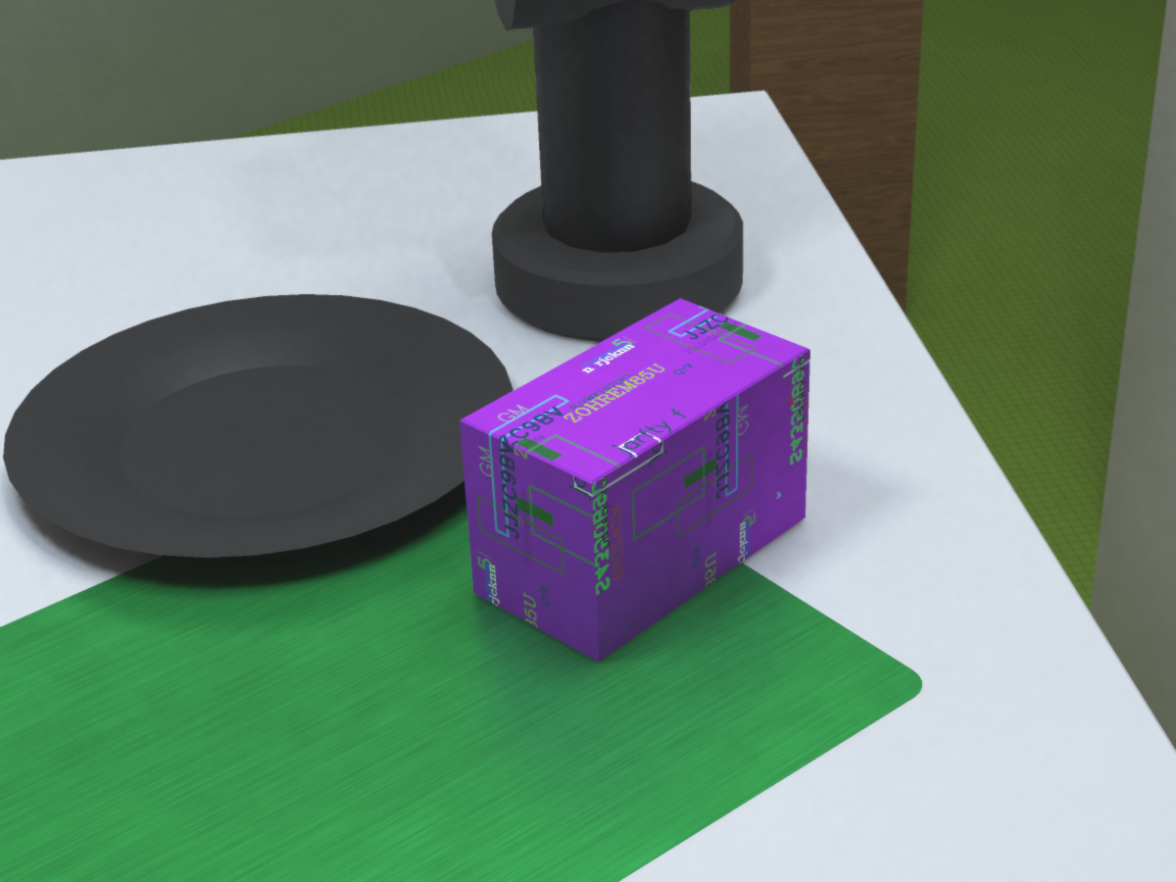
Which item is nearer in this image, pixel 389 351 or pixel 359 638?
pixel 359 638

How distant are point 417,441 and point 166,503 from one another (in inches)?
4.16

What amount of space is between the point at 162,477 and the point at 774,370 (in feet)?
0.856

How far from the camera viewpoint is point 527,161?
106.7 centimetres

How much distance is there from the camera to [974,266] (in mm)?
2878

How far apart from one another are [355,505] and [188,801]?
161 mm

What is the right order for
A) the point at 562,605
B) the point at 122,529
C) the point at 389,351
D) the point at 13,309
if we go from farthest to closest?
the point at 13,309, the point at 389,351, the point at 122,529, the point at 562,605

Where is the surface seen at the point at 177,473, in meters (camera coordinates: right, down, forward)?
(-0.168, 0.013, 0.798)

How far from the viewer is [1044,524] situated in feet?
7.560

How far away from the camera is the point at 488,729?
0.661 meters

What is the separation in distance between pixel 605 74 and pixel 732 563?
23.8 centimetres

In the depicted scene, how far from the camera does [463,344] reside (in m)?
0.860

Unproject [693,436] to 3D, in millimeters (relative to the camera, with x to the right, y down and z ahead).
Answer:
(37, -2, 684)

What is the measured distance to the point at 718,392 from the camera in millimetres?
696

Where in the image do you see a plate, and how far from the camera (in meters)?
[252,425], 0.829 meters

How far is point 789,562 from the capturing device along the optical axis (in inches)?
29.09

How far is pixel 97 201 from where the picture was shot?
1.041m

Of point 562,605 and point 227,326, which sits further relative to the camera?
point 227,326
